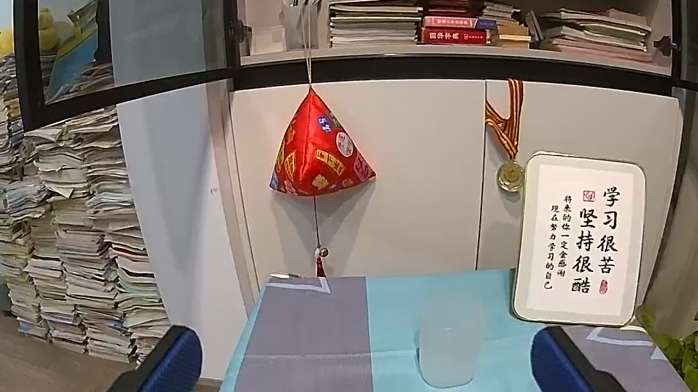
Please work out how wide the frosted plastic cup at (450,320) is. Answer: I'd estimate 6.8 centimetres.
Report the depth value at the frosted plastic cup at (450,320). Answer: 41.8 centimetres.
